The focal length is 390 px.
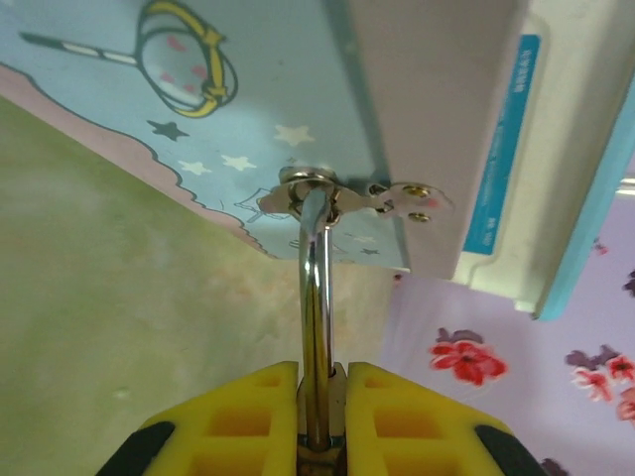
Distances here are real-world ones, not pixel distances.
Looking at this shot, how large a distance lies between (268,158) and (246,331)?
0.375 ft

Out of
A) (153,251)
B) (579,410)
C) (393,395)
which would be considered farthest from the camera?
(579,410)

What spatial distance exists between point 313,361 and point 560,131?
0.876ft

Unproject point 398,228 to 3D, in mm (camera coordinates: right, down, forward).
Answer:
(20, -2, 98)

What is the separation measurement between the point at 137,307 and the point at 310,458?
6.6cm

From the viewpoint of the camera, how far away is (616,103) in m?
0.231

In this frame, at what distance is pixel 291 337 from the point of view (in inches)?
8.98

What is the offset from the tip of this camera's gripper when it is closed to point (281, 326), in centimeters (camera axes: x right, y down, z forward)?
(-2.1, 1.8, 11.5)

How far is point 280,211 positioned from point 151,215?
4.3cm

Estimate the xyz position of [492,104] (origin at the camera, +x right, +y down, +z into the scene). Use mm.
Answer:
(24, -18, 52)

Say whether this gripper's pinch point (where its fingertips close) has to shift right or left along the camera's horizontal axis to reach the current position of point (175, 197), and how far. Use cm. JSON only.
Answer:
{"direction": "left", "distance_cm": 3.8}

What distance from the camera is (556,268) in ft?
1.032

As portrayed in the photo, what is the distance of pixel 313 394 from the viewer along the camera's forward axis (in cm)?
7.2

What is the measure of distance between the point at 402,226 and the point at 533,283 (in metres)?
0.300

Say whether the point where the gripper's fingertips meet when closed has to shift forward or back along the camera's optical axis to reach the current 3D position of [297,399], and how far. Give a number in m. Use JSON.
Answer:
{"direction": "back", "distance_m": 0.019}

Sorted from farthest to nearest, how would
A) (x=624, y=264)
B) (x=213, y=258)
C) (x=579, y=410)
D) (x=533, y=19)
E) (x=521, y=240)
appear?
(x=624, y=264)
(x=579, y=410)
(x=521, y=240)
(x=533, y=19)
(x=213, y=258)

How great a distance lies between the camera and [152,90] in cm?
6.2

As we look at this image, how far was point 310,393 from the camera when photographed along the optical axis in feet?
0.238

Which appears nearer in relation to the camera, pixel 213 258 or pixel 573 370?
pixel 213 258

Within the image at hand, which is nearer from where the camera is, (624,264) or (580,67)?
(580,67)

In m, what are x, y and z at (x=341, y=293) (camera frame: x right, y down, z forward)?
(0.021, 0.047, 0.330)

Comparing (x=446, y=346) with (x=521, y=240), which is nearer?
(x=521, y=240)

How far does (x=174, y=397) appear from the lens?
128 millimetres

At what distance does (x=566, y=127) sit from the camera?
0.257 metres

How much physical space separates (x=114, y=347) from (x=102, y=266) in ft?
0.075

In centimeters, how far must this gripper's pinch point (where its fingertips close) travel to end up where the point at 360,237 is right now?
3.4

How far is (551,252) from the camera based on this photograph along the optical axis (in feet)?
1.029
